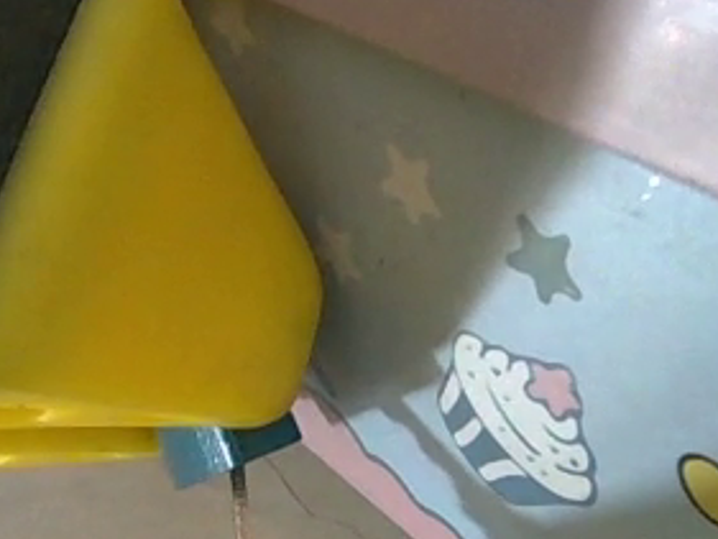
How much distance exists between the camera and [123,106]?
0.070 m

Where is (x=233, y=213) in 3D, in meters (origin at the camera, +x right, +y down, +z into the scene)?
(-0.011, -0.005, 0.084)

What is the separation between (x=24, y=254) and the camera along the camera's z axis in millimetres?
65

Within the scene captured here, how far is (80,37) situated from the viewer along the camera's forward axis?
67 mm

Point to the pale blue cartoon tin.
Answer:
(645, 407)

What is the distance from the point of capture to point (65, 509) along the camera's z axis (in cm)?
18.5

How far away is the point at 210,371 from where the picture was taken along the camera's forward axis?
0.084 meters

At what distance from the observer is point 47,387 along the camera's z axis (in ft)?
0.226

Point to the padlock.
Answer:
(205,455)

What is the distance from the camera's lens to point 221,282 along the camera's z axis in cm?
8.3

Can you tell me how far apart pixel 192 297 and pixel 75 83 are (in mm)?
21

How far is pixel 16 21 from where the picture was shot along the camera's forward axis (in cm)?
6.2

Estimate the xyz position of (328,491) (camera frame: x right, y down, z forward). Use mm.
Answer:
(-5, 38, 171)
